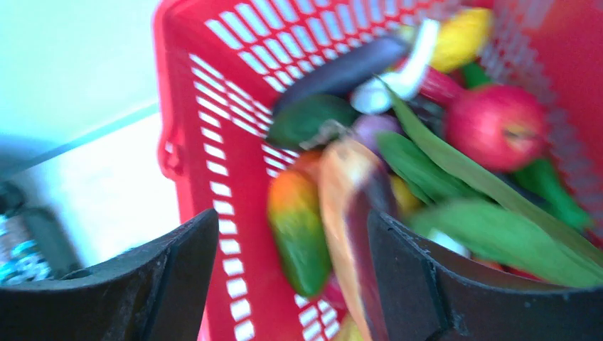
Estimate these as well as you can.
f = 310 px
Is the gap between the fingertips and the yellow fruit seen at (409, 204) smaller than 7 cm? No
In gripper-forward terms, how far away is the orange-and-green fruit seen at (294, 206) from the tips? That'd be 7.4 cm.
